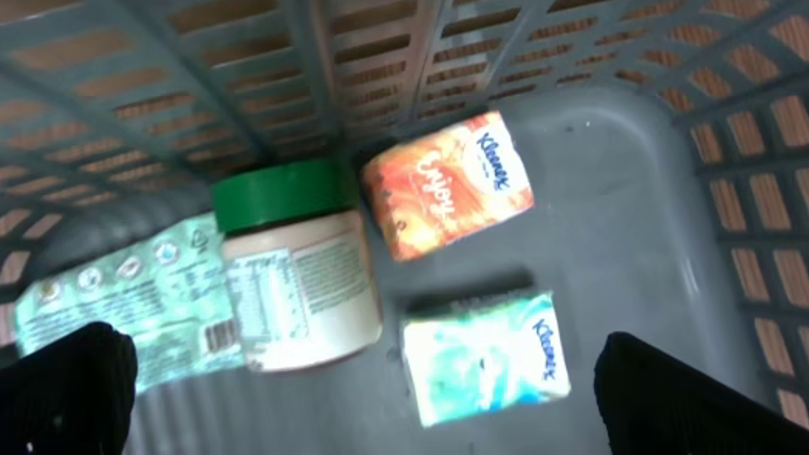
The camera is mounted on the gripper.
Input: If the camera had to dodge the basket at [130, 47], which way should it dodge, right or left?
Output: right
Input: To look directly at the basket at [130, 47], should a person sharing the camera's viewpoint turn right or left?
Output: left
